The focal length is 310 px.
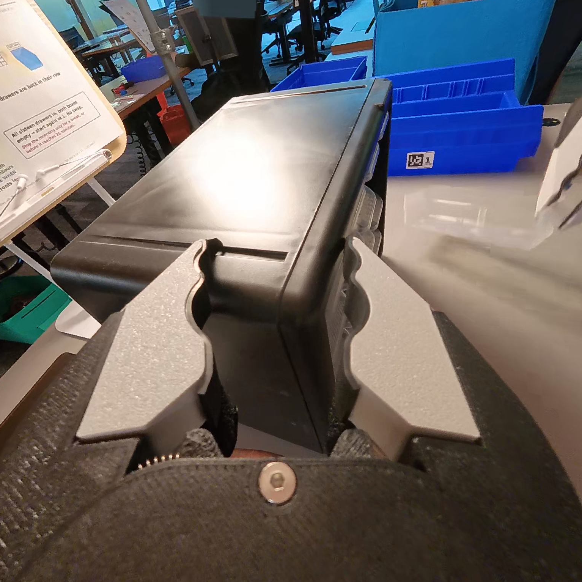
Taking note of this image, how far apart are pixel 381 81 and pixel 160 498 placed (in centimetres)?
31.0

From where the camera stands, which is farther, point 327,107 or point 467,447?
point 327,107

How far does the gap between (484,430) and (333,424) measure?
0.157m

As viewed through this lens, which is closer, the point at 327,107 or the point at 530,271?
the point at 327,107

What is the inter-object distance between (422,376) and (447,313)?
12.12 inches

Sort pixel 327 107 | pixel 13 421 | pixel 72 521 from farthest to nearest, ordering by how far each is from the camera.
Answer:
pixel 13 421
pixel 327 107
pixel 72 521

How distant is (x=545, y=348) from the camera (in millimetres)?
308

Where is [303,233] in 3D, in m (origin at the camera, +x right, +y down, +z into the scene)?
(0.005, -0.028, 0.144)

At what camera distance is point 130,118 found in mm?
1849

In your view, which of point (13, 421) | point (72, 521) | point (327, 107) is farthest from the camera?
point (13, 421)

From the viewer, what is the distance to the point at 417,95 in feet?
1.955

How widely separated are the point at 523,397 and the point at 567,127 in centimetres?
24.7

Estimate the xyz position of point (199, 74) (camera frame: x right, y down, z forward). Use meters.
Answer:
(-1.170, -2.771, 3.685)

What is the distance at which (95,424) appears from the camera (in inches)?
2.46

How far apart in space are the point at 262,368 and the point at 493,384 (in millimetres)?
111

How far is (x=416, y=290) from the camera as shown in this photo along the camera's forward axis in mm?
376

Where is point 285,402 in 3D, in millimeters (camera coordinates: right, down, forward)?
(-4, 68, 193)

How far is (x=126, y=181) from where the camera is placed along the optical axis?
2.740m

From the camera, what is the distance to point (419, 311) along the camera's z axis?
0.094m

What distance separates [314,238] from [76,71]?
480mm

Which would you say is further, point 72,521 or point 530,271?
point 530,271

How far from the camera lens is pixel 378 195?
33.9 cm

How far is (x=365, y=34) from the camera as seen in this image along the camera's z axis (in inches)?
62.55
